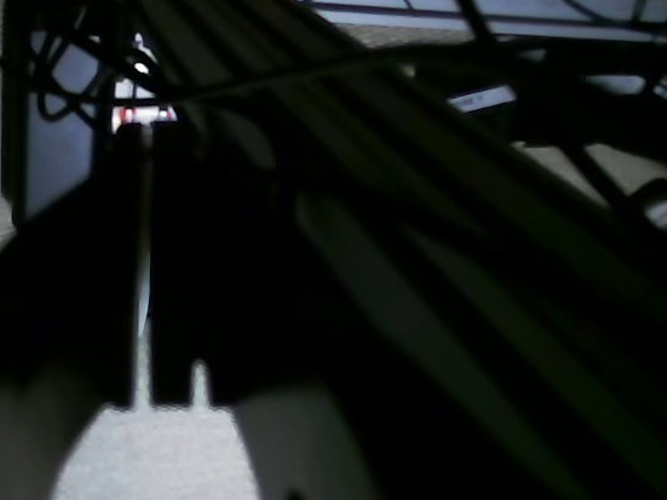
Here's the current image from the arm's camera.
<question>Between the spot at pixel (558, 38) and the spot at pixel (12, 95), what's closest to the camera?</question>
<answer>The spot at pixel (12, 95).</answer>
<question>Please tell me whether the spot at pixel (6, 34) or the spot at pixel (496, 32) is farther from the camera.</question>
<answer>It would be the spot at pixel (496, 32).</answer>
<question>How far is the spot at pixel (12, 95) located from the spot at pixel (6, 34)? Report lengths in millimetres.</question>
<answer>About 50 mm apart.</answer>
